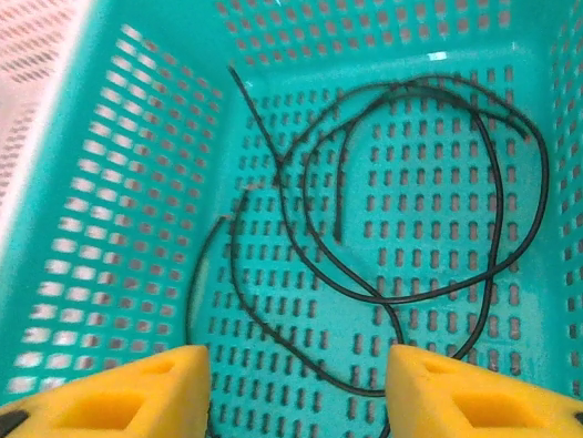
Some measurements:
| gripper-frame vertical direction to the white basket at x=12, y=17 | up |
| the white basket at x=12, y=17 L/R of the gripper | left |
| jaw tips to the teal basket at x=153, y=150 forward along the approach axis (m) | 0.174 |
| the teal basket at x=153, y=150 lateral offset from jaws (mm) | left by 85 |
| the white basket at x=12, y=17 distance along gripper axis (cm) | 31.5 |
